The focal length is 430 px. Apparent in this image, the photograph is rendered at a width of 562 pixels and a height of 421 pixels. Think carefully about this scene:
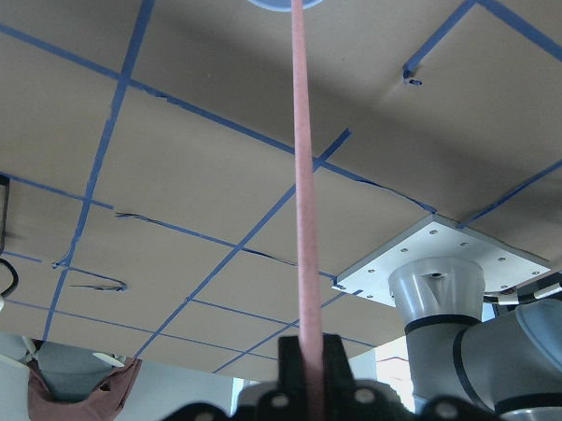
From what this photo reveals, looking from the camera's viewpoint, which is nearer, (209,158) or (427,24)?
(427,24)

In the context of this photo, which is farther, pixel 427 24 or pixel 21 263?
pixel 21 263

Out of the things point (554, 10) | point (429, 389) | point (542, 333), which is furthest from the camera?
point (429, 389)

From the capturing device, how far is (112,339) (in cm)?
109.1

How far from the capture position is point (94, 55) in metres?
0.417

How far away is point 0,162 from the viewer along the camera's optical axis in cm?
55.3

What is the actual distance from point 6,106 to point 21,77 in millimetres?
55

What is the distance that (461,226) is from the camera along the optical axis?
24.41 inches

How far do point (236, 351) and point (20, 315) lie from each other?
0.516 meters

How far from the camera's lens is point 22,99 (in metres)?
0.465

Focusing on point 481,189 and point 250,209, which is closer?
point 481,189

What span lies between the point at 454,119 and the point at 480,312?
340 millimetres

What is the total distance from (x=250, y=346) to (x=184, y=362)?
24.9 cm

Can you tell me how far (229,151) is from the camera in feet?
1.708

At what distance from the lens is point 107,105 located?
18.44 inches

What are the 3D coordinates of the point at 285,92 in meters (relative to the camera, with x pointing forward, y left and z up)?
(0.446, -0.004, 0.121)

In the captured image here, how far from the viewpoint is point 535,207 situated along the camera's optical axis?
1.915 ft

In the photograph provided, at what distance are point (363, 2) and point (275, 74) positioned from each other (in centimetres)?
10.6

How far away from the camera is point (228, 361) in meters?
1.203

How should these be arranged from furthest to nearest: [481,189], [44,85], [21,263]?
[21,263]
[481,189]
[44,85]

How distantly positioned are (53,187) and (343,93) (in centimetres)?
41.1

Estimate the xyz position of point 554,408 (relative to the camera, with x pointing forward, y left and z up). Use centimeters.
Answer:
(46.5, -29.2, -21.1)

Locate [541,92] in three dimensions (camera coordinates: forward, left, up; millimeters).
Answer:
(433, -261, 118)
